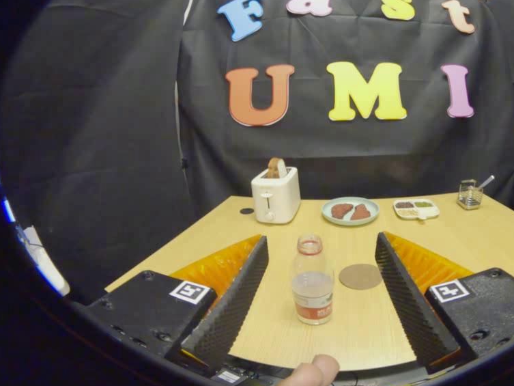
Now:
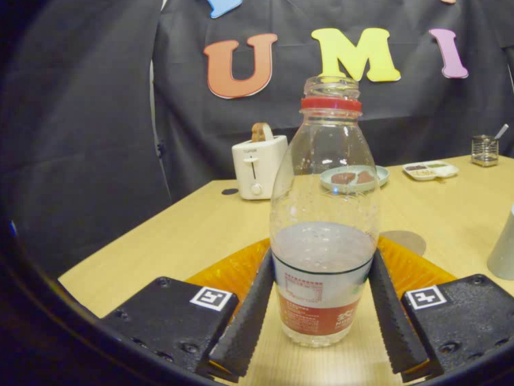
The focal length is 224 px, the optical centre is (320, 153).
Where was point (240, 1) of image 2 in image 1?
[260, 24]
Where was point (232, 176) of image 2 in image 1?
[249, 198]
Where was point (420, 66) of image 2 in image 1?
[427, 104]
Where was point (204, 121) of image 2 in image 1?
[225, 144]
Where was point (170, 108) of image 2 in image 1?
[194, 129]
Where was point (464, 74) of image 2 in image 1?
[469, 113]
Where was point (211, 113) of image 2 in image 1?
[232, 137]
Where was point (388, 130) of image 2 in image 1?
[389, 165]
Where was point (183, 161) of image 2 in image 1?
[205, 177]
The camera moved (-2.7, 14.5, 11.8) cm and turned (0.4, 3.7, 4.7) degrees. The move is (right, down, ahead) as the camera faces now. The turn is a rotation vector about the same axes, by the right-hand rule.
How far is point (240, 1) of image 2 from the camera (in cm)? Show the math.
Same point in image 1: (260, 24)
Lens distortion: too large to triangulate
Depth: about 76.9 cm
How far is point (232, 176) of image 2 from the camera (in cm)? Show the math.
Same point in image 1: (249, 198)
Lens distortion: too large to triangulate
Depth: about 83.3 cm
